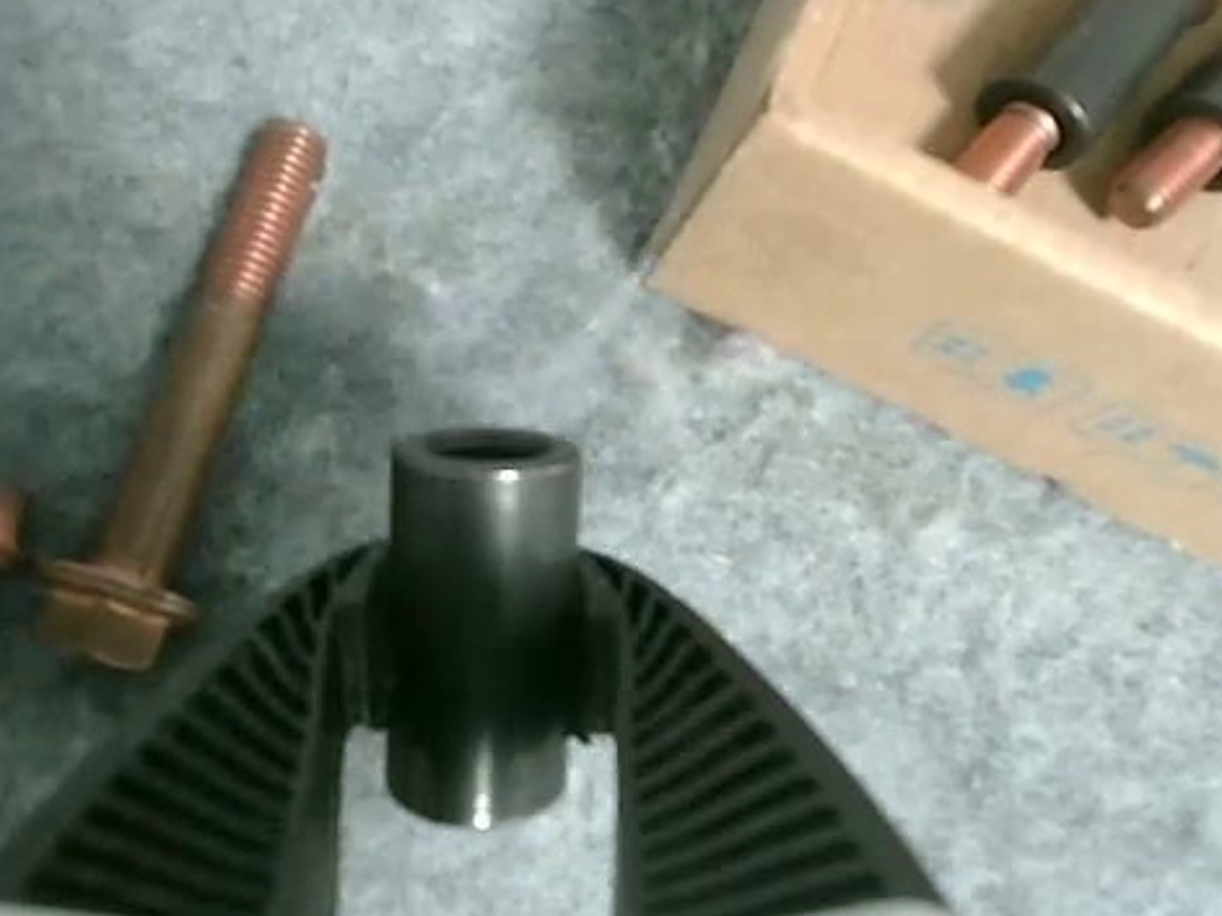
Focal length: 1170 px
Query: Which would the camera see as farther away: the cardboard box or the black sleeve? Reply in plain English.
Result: The cardboard box is farther.
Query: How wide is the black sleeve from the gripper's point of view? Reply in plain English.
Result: It measures about 2.3 cm.
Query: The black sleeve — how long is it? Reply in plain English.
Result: My estimate is 3.9 cm.
